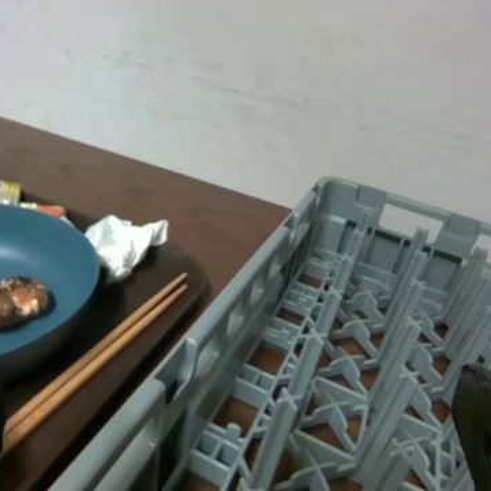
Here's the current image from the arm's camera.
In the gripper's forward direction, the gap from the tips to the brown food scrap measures 195 millimetres.
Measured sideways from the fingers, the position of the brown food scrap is 164 millimetres to the left.
